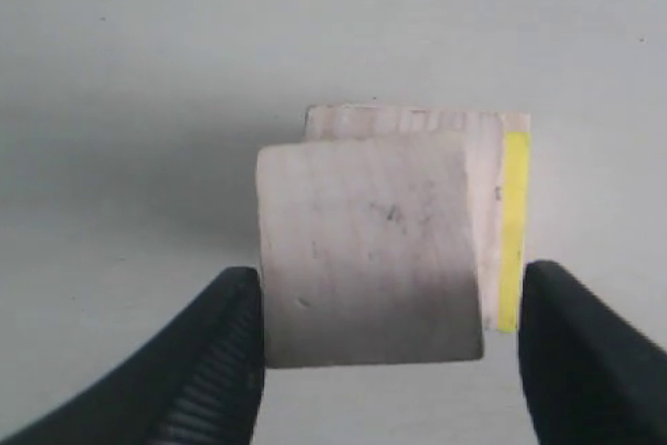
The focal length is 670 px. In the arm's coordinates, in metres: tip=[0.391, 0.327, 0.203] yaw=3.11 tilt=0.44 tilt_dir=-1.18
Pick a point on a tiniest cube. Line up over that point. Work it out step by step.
Tiniest cube: at (366, 249)
Going straight down, the gripper lands at: (393, 315)
Gap right in the picture ≈ -0.005 m
Gap up in the picture ≈ 0.012 m
Picture right, in the arm's axes = (cos(yaw), sin(yaw)) = (cos(3.11), sin(3.11)) = (-1.000, 0.032)
Picture up, in the arm's axes = (-sin(yaw), cos(yaw)) = (-0.032, -1.000)
Move = gap right · picture right + gap up · picture up = -0.005 · (-1.000, 0.032) + 0.012 · (-0.032, -1.000) = (0.005, -0.012) m
New position = tip + move = (0.391, 0.327) + (0.005, -0.012) = (0.396, 0.315) m
Length of the move = √(0.005² + (-0.012)²) = 0.013 m
Lined up to begin with (within 0.02 m)? 0.013 < 0.02, so yes
